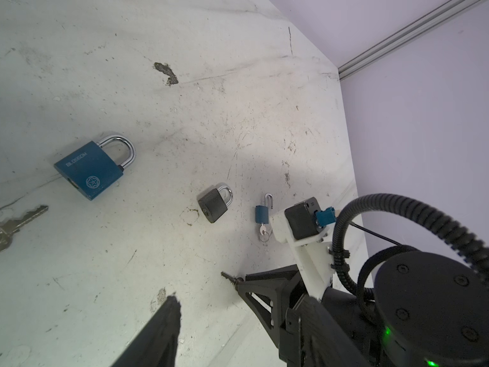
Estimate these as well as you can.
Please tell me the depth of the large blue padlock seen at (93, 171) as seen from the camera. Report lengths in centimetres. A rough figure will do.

Around 19 centimetres.

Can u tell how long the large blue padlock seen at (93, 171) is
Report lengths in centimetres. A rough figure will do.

It's about 6 centimetres long.

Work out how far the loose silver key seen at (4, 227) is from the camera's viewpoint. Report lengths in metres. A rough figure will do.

About 0.16 metres from the camera.

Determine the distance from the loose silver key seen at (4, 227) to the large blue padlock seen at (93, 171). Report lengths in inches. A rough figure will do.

About 3 inches.

